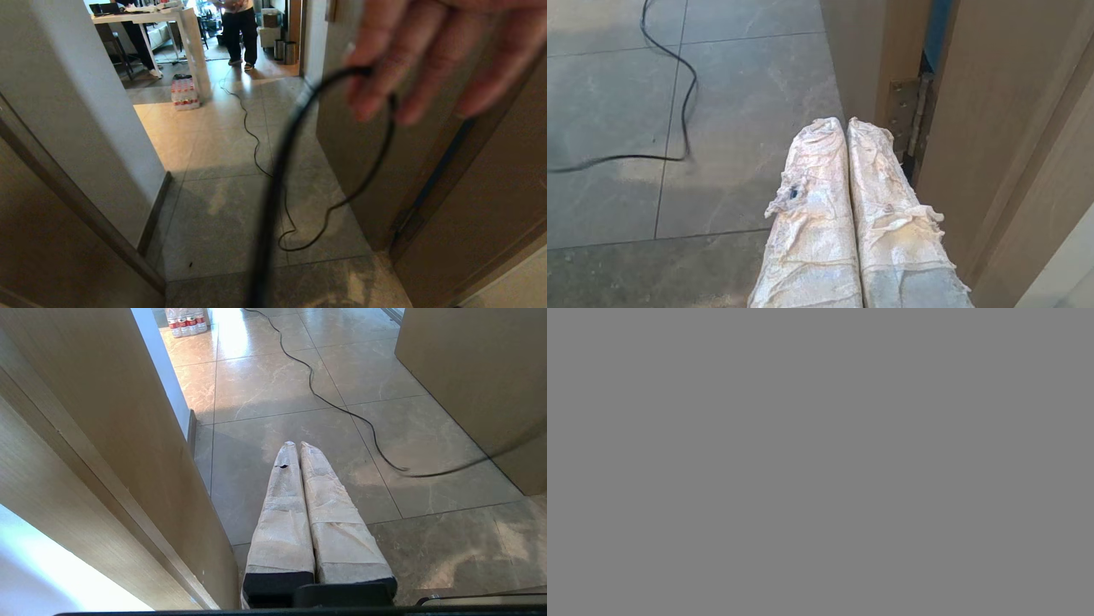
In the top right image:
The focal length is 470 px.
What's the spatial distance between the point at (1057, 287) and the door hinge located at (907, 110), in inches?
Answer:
12.4 inches
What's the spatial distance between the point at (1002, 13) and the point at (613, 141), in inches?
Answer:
34.6 inches
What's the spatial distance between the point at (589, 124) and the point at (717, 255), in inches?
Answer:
19.1 inches
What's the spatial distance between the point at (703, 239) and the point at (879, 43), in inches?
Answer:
19.2 inches
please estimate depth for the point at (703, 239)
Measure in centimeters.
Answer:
86.1 centimeters
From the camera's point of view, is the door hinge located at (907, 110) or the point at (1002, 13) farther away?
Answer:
the door hinge located at (907, 110)
